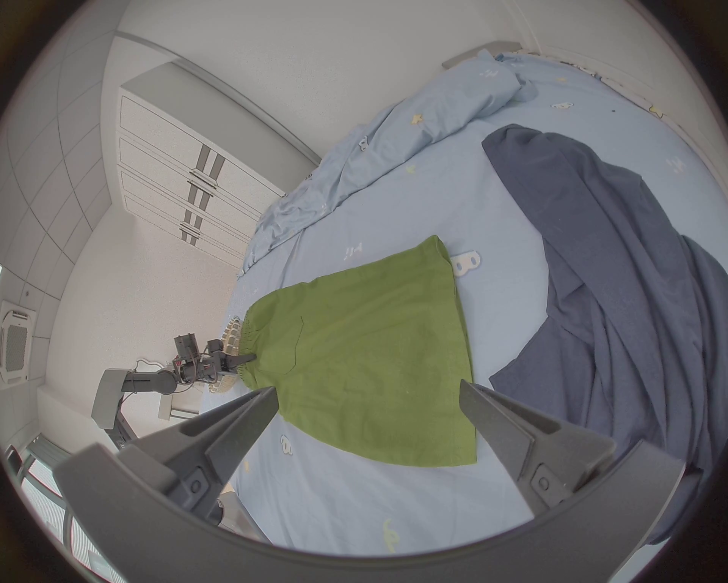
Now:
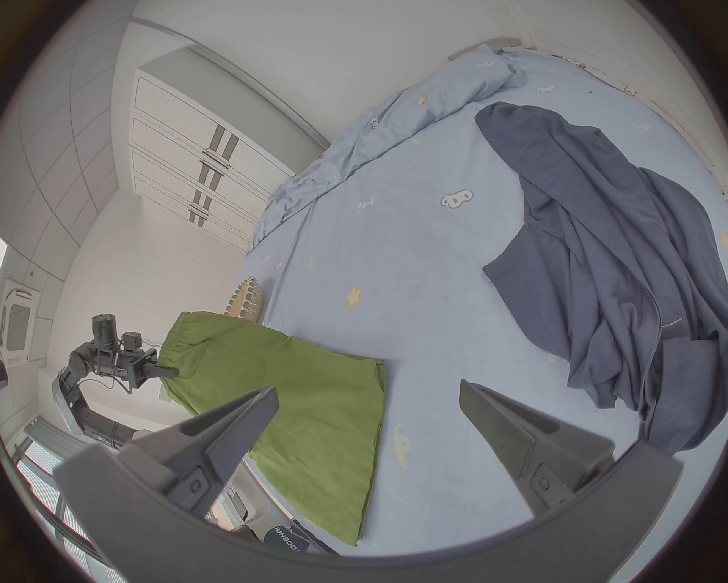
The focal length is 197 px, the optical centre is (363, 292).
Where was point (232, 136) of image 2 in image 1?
[218, 155]
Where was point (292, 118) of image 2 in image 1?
[281, 133]
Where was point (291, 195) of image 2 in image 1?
[278, 222]
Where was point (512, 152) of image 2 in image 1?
[533, 201]
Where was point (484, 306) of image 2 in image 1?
hidden
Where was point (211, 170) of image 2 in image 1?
[199, 190]
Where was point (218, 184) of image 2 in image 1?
[207, 204]
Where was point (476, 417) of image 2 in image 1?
on the gripper
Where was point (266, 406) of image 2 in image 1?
on the gripper
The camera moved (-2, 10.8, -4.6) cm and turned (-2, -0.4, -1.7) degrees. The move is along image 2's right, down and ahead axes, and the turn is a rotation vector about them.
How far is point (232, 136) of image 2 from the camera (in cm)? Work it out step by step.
Match in image 1: (218, 155)
Lens distortion: too large to triangulate
Depth by eye ≈ 92.8 cm
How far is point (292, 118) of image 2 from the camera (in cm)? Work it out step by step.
Match in image 1: (281, 133)
Lens distortion: too large to triangulate
Depth by eye ≈ 121.3 cm
